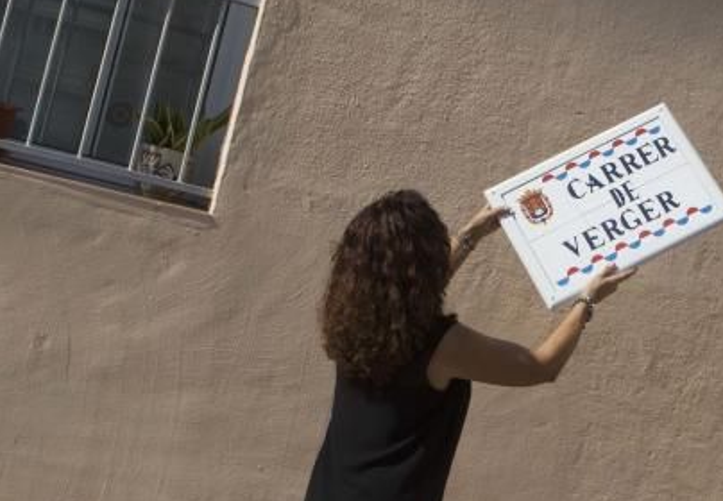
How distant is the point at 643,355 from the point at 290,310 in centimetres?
115

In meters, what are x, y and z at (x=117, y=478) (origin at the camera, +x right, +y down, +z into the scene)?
(-0.73, 0.69, 4.95)

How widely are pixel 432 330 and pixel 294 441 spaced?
1.06 metres

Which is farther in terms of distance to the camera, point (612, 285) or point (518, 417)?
point (518, 417)

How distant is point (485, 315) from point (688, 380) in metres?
0.71

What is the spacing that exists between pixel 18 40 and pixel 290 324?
1.28 metres

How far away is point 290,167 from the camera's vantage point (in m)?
5.01

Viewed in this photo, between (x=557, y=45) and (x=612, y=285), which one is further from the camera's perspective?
(x=557, y=45)

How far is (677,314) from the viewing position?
515cm

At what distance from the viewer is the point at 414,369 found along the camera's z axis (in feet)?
13.4

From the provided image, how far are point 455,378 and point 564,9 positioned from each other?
5.08ft

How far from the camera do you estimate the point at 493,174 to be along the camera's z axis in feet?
16.7

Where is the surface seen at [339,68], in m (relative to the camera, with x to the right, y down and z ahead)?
(-0.07, -0.57, 5.04)

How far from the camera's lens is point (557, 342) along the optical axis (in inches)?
161

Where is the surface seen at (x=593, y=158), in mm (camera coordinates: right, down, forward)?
(620, -248, 4245)

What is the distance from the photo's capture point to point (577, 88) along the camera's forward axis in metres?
5.14

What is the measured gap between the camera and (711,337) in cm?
516

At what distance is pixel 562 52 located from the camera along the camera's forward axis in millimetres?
5137

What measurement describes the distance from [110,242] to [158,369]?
41cm

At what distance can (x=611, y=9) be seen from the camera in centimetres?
516
